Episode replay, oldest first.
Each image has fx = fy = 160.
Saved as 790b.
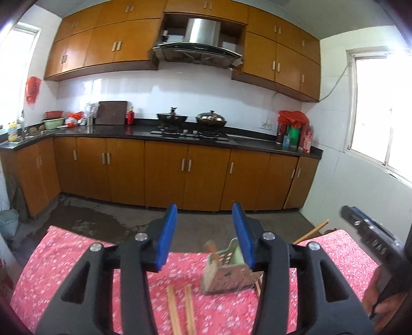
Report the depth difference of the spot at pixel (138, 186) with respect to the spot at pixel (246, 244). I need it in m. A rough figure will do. I'd say 1.3 m.
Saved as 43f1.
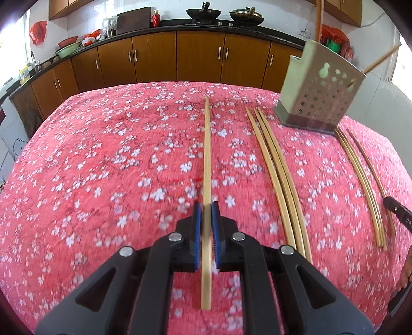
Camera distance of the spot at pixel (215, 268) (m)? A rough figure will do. The spot at pixel (215, 268) sits about 0.1 m away.
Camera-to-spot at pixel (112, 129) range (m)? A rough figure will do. Looks like 0.2 m.
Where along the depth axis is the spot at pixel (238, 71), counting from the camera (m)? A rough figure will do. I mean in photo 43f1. 1.1 m or so.
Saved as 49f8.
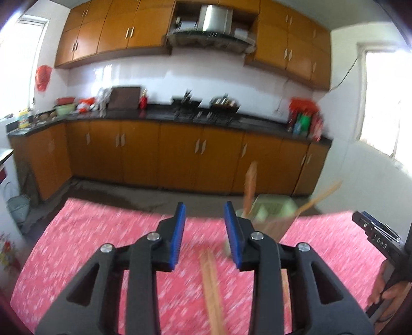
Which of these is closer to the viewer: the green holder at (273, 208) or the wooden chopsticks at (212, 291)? The wooden chopsticks are nearer.
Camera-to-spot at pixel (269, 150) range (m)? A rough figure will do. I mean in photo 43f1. The spot at pixel (269, 150) sits about 0.2 m away.
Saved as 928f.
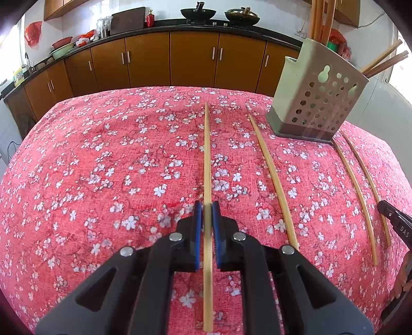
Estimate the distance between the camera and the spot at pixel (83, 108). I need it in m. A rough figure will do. Estimated at 0.2 m.
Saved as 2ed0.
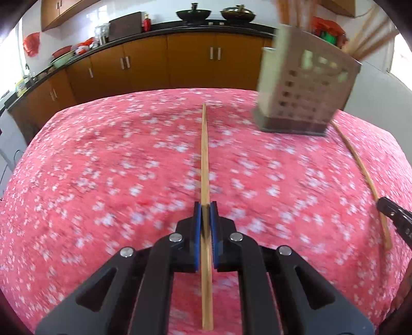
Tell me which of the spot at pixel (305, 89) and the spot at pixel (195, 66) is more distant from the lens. The spot at pixel (195, 66), it's more distant.
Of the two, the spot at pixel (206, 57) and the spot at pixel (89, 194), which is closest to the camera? The spot at pixel (89, 194) sits closer.
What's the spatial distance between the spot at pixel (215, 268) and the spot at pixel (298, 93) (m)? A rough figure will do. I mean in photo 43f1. Somewhere around 0.2 m.
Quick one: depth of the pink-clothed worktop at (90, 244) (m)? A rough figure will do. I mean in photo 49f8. The camera is 0.3 m from the pink-clothed worktop at (90, 244).
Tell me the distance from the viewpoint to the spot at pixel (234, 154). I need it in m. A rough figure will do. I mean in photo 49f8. Around 1.4 m.
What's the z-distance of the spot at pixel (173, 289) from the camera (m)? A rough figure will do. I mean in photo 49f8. 0.2 m.
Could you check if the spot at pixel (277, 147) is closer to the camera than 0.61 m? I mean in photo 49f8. No
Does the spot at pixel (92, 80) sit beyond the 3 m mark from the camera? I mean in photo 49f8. No
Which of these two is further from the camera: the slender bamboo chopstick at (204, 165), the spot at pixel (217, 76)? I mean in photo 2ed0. The spot at pixel (217, 76) is further away.
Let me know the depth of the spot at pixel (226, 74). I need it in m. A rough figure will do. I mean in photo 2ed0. About 1.1 m.
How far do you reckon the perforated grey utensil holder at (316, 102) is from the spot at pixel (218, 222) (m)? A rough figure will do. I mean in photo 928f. I get 0.2 m.
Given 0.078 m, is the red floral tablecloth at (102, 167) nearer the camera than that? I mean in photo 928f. No
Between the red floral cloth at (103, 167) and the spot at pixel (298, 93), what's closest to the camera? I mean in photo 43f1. the red floral cloth at (103, 167)
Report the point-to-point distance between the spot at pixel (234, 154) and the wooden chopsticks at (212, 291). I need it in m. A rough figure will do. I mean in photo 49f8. Just about 1.3 m.
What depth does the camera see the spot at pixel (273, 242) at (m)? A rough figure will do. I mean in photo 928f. I'd estimate 0.1 m.
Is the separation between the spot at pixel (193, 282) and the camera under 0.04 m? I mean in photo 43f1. No
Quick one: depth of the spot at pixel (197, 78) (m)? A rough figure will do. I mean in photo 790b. Approximately 1.6 m.
